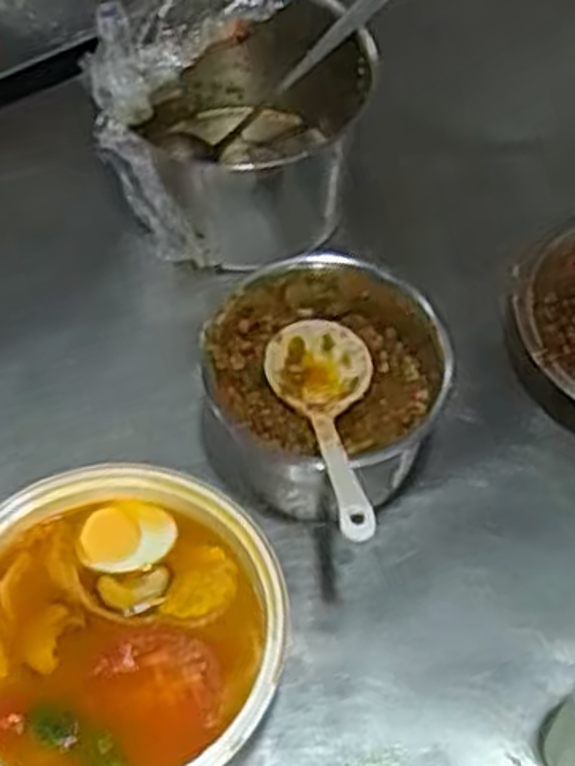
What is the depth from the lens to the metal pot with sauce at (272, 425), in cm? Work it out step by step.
Edges: (349, 256), (349, 539)
Physical span parallel to the image plane ≈ 16.5 cm
Span in the image = 539 − 256 = 283 px
Focal length ≈ 1040 px
Depth = focal length × physical span ÷ span in the image = 1040 × 16.5 ÷ 283 = 60.6 cm
